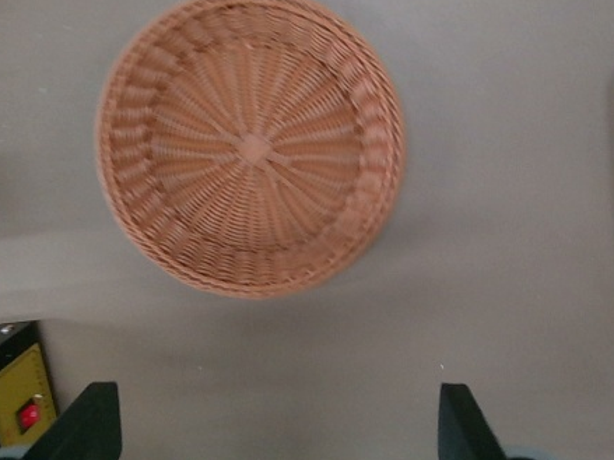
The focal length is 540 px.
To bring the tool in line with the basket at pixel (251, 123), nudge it left.
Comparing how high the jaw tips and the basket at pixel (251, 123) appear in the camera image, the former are lower.
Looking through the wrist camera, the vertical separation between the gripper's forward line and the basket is 82 millimetres up.
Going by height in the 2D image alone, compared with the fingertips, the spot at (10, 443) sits lower.
